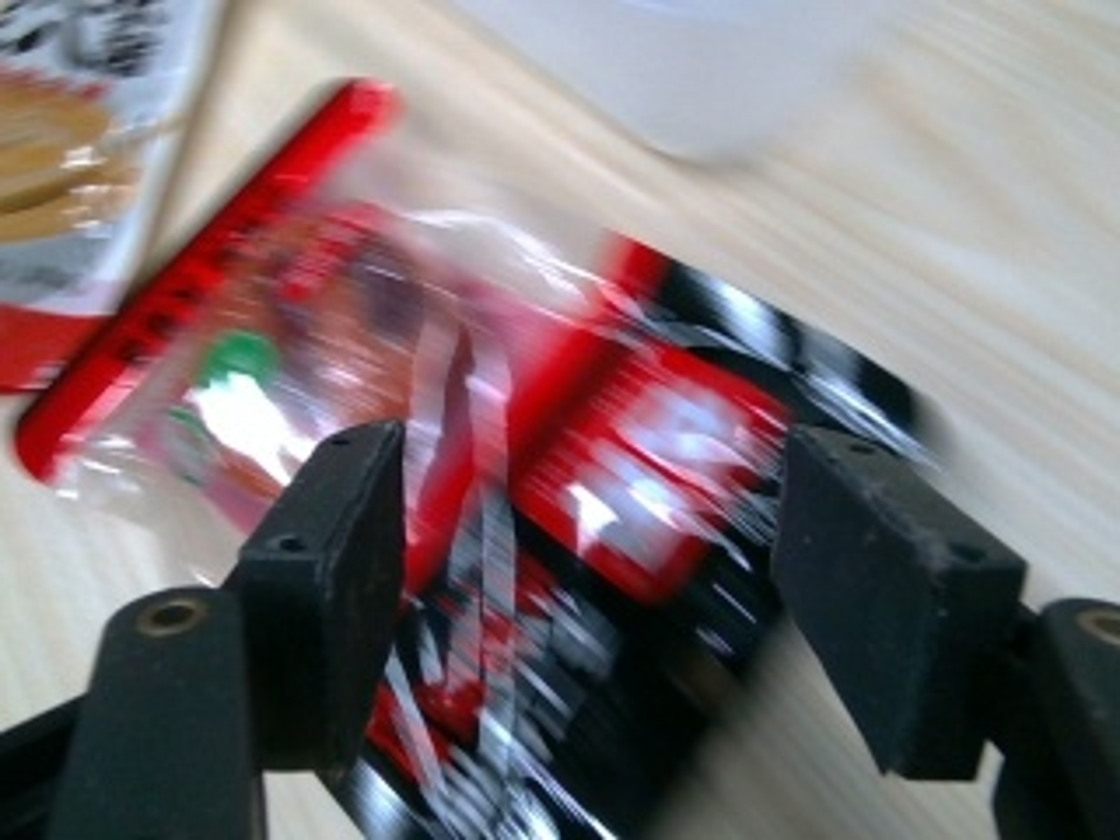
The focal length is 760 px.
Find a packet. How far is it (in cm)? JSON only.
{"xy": [386, 288], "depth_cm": 15.5}
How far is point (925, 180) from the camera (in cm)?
15.5
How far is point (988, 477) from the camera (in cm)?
13.4
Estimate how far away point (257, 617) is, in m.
0.07
